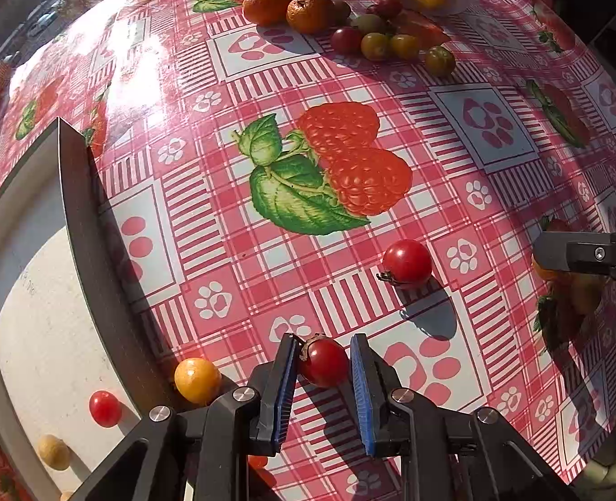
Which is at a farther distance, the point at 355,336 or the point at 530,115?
the point at 530,115

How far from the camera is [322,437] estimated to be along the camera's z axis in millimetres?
113

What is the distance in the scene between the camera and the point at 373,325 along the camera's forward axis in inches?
4.85

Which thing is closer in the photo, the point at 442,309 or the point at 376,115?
the point at 442,309

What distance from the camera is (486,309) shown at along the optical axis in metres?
0.124

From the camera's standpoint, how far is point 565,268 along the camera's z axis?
8.5cm

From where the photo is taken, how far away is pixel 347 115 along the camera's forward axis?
0.147 m

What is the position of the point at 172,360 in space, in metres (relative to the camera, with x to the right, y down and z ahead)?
(-0.069, 0.053, 0.121)

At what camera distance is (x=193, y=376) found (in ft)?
0.339

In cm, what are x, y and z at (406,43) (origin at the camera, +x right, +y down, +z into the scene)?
(6.4, -14.4, 14.4)

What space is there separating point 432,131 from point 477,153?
32 mm

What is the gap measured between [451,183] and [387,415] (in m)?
0.124

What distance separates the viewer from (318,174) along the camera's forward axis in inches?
5.46

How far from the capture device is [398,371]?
0.119 meters

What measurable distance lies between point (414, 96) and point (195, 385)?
0.201 meters

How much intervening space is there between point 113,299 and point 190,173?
7.8 centimetres

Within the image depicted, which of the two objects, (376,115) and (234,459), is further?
(376,115)

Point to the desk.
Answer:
[141,79]
